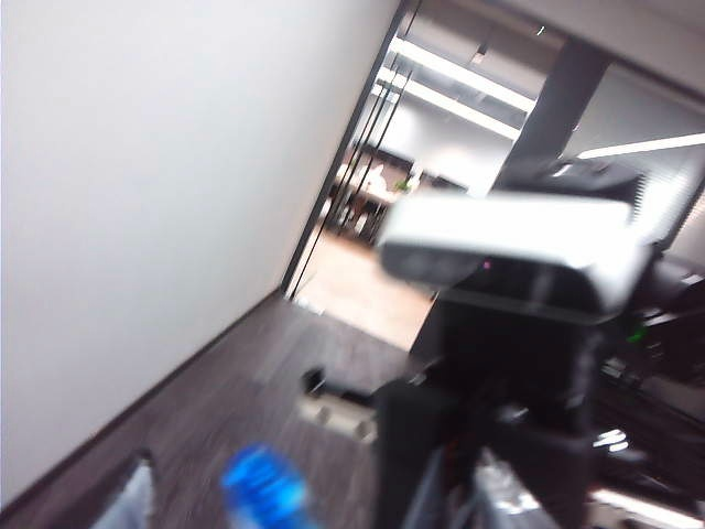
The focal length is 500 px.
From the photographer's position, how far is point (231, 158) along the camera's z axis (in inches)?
48.08

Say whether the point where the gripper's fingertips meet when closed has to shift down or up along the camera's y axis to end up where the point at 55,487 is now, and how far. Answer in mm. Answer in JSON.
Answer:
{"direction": "down", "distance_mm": 463}

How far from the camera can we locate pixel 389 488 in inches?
6.58

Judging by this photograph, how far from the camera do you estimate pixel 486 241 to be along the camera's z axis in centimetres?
14.0

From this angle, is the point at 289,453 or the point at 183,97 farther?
the point at 289,453

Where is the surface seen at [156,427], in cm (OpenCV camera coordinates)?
(-56.4, 44.4, 138.4)

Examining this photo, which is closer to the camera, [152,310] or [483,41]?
[152,310]

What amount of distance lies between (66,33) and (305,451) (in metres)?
1.24

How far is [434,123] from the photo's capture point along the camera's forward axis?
2.44 m

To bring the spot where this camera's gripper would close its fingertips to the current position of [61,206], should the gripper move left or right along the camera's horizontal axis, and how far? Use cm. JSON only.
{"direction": "left", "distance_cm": 46.6}

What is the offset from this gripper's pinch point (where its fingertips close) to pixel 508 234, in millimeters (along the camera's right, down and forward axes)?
(50, -47, 43)

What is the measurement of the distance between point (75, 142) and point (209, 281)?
69.3 centimetres

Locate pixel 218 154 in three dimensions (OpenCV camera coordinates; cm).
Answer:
(-33.0, -25.6, 115.4)

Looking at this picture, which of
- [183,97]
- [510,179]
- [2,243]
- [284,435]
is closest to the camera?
[510,179]

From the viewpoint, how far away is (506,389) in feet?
0.59

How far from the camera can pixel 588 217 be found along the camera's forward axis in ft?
0.44

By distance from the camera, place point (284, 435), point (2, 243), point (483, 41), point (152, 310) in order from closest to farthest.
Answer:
point (2, 243) < point (152, 310) < point (284, 435) < point (483, 41)

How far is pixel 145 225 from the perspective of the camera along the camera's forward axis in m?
1.02

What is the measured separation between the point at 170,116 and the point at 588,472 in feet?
3.15

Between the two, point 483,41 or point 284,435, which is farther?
point 483,41

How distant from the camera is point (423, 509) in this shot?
0.510ft

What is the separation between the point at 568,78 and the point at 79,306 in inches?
72.40

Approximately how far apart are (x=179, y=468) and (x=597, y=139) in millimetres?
1852

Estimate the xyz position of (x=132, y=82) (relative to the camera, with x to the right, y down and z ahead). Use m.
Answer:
(-0.372, -0.298, 0.816)

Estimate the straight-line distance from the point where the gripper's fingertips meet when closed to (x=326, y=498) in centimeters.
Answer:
141.2

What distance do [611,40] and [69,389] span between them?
79.82 inches

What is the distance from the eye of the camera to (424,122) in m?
2.46
